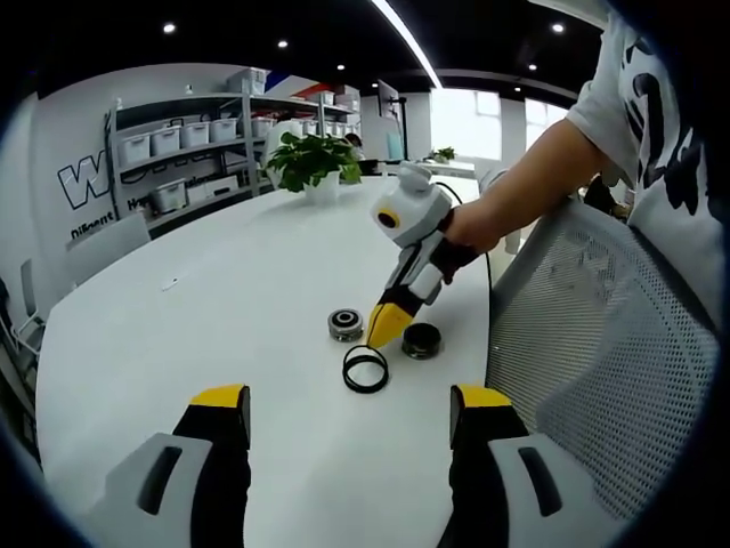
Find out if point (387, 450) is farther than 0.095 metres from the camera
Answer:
yes
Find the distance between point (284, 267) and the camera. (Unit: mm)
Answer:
447 millimetres
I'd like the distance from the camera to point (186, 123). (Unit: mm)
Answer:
1789 millimetres
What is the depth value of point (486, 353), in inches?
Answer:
9.6 inches
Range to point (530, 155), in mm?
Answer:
219 millimetres
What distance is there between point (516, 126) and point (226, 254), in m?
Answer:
5.988 metres
